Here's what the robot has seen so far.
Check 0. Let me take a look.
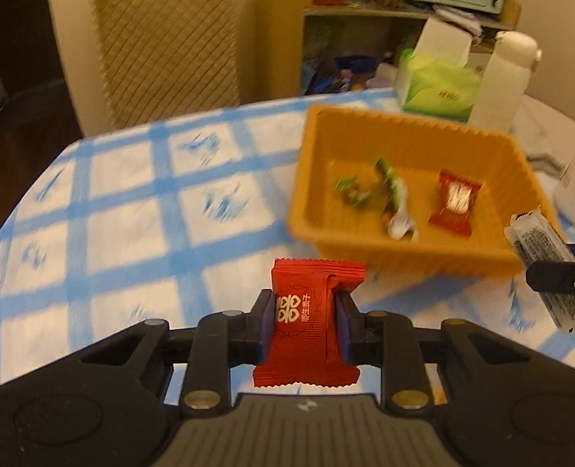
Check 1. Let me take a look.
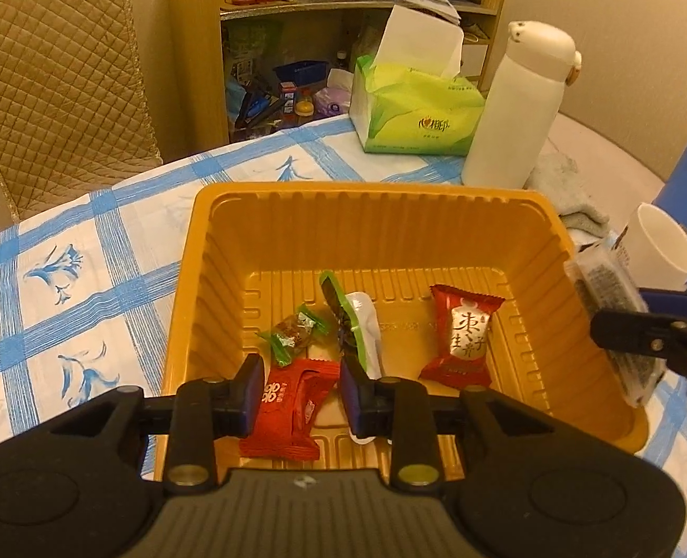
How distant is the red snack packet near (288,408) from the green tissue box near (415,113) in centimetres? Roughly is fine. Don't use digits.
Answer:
thirty-one centimetres
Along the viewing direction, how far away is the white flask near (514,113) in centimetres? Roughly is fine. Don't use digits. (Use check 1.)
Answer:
thirty-one centimetres
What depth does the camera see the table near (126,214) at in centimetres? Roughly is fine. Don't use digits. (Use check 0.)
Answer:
thirty-seven centimetres
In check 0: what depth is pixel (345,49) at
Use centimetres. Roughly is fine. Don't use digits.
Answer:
one hundred twenty-seven centimetres
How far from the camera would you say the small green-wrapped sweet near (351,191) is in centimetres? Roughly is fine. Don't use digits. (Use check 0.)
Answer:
thirty-eight centimetres
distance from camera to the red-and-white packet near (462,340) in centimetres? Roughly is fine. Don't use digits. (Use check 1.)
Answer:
twenty-four centimetres
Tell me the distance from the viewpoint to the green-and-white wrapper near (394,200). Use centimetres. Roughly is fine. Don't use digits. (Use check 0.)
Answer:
thirty-five centimetres
